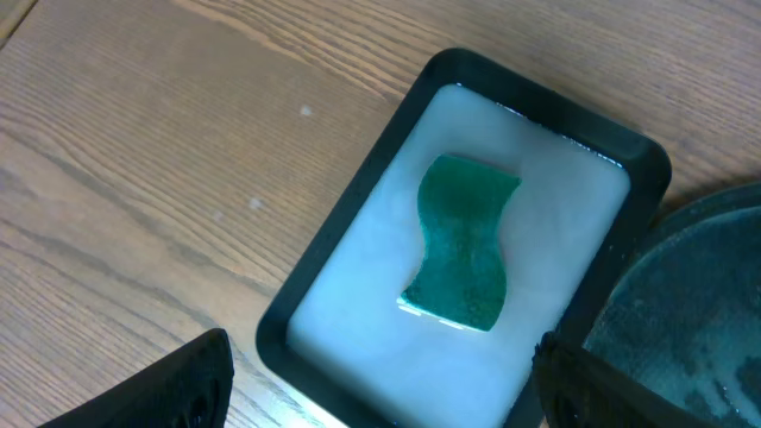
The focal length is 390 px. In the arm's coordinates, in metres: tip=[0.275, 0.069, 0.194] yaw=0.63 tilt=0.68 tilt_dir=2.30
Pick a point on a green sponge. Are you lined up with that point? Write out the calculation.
Green sponge: at (456, 290)
Spot straight below the gripper: (403, 317)
Error right in the image ≈ 0.036 m
Error up in the image ≈ 0.019 m
Image right, in the arm's axes = (cos(yaw), sin(yaw)) = (cos(0.63), sin(0.63)) = (0.808, 0.589)
Image up, in the arm's axes = (-sin(yaw), cos(yaw)) = (-0.589, 0.808)
Move = error right × image right + error up × image up = 0.036 × (0.808, 0.589) + 0.019 × (-0.589, 0.808) = (0.018, 0.037) m
Goal = tip + move = (0.275, 0.069) + (0.018, 0.037) = (0.293, 0.106) m
Length of the move = √(0.018² + 0.037²) = 0.041 m
Lined up (within 0.02 m)? 0.041 ≥ 0.02, so no
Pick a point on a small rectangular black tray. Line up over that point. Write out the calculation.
Small rectangular black tray: at (458, 65)
Spot straight below the gripper: (403, 317)
Error right in the image ≈ 0.043 m
Error up in the image ≈ 0.189 m
Image right, in the arm's axes = (cos(yaw), sin(yaw)) = (cos(0.63), sin(0.63)) = (0.808, 0.589)
Image up, in the arm's axes = (-sin(yaw), cos(yaw)) = (-0.589, 0.808)
Move = error right × image right + error up × image up = 0.043 × (0.808, 0.589) + 0.189 × (-0.589, 0.808) = (-0.077, 0.178) m
Goal = tip + move = (0.275, 0.069) + (-0.077, 0.178) = (0.198, 0.247) m
Length of the move = √((-0.077)² + 0.178²) = 0.194 m
Lined up already (within 0.02 m)? 0.194 ≥ 0.02, so no
